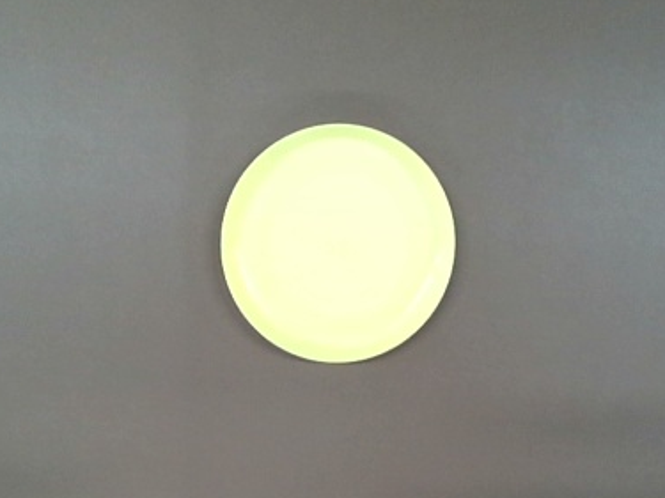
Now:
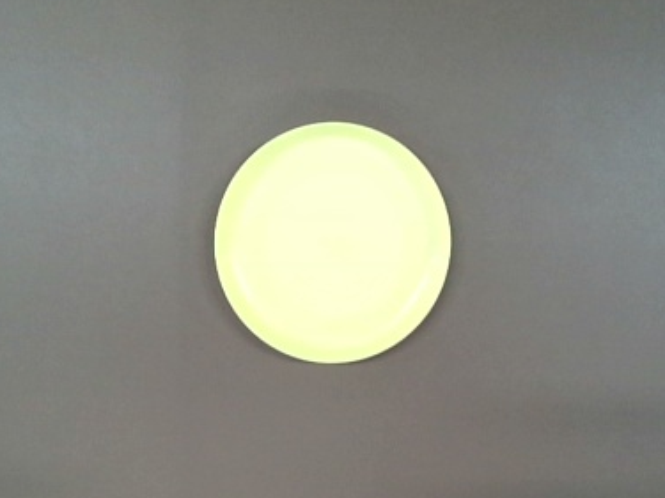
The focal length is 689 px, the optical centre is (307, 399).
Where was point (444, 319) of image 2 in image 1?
[447, 320]
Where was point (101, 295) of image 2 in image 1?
[108, 293]
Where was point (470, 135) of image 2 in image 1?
[475, 138]
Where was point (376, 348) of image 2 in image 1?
[380, 348]
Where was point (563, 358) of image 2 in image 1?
[565, 359]
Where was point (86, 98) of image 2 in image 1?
[94, 98]
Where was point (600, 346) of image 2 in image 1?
[602, 347]
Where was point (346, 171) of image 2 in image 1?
[352, 172]
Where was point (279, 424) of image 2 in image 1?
[283, 423]
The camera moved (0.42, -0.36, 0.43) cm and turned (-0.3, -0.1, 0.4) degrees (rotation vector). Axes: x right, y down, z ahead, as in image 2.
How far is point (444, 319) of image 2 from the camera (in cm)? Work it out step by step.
Same point in image 1: (447, 320)
Lens distortion: small
Without the rotation = (447, 320) rotated by (0.3, 0.1, -0.4) degrees = (448, 315)
Disparity in x = 448 - 444 = 4 px, too small to triangulate
Estimated depth ≈ 56.3 cm
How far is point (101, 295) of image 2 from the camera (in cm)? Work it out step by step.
Same point in image 1: (108, 293)
Lens distortion: small
Without the rotation = (108, 293) rotated by (0.3, 0.1, -0.4) degrees = (108, 291)
Disparity in x = 108 - 101 = 7 px, too small to triangulate
Estimated depth ≈ 56.4 cm
